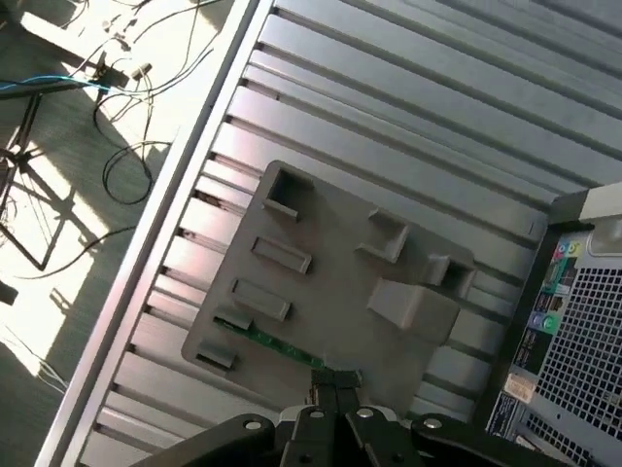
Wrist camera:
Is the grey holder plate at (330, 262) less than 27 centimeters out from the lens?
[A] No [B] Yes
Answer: [A]
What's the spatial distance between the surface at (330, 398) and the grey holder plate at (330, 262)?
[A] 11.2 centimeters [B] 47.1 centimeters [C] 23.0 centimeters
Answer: [C]
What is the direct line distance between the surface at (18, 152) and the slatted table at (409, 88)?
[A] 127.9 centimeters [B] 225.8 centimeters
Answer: [A]
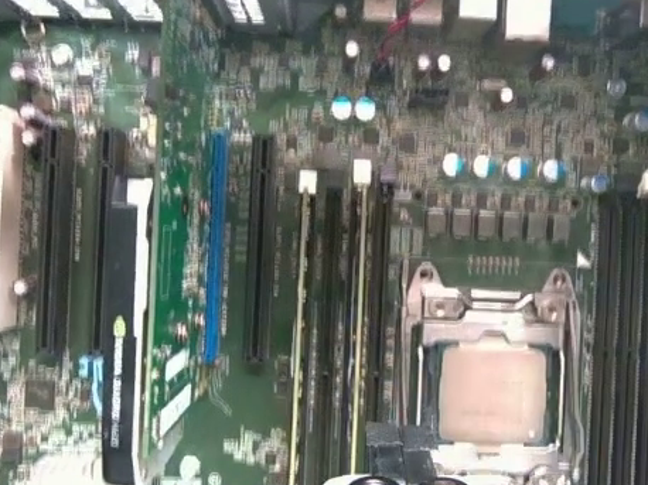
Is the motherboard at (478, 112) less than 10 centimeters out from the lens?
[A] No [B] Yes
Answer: [A]
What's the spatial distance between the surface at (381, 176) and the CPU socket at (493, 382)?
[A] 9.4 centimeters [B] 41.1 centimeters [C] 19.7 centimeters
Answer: [A]
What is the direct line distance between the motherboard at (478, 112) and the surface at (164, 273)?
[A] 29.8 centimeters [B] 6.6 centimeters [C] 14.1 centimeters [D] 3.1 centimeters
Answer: [C]
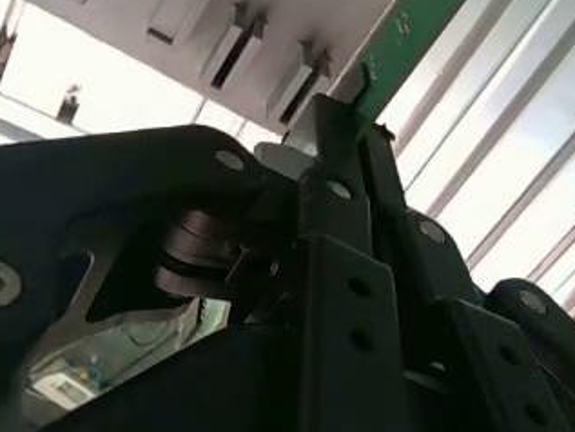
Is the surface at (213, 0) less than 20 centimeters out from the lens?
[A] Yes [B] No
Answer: [B]
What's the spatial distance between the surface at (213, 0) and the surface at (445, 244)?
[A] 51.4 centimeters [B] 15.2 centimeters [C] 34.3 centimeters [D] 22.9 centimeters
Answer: [D]
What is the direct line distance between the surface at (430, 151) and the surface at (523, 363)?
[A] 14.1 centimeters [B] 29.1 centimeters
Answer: [B]
